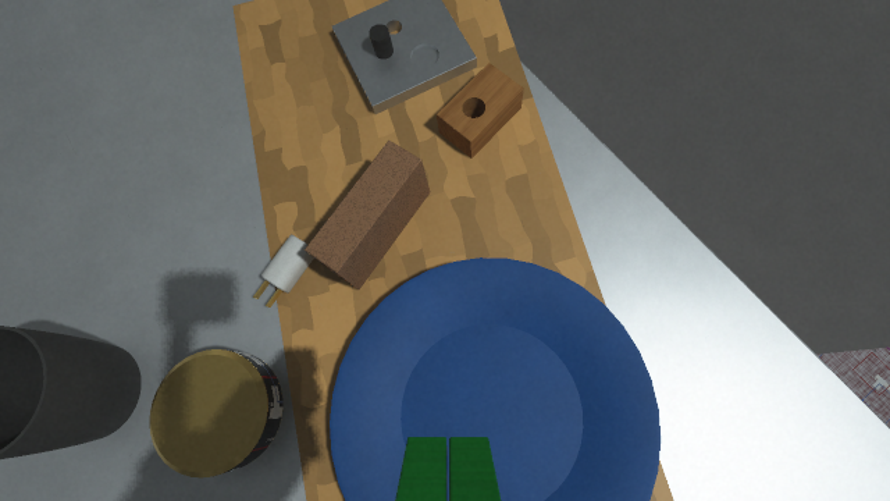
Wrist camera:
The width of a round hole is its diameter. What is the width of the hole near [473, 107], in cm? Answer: 1.9
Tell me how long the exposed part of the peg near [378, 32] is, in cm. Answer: 2.3
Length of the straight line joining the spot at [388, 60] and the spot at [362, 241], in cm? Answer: 18.5
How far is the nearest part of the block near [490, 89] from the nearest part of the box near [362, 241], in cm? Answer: 4.5
